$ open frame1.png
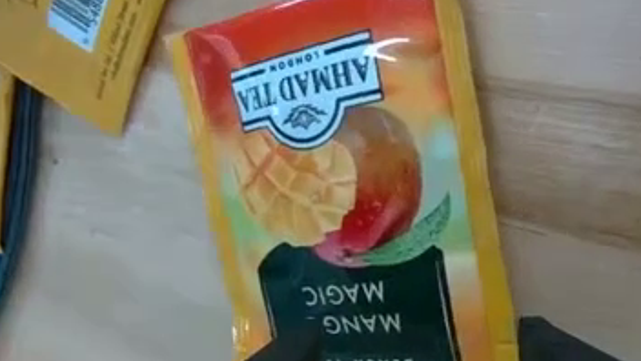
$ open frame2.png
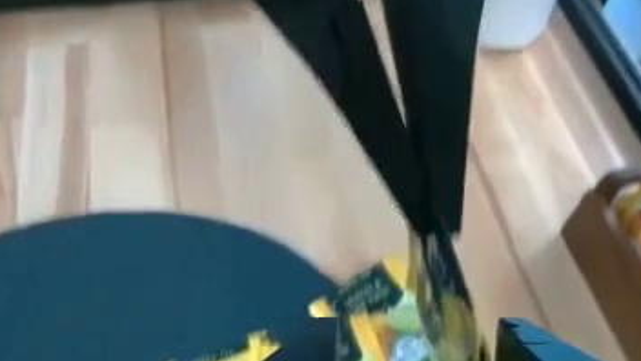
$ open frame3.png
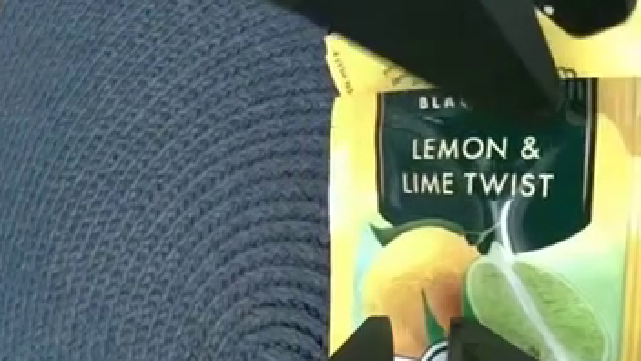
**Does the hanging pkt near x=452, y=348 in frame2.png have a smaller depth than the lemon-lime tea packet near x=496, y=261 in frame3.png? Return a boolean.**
false

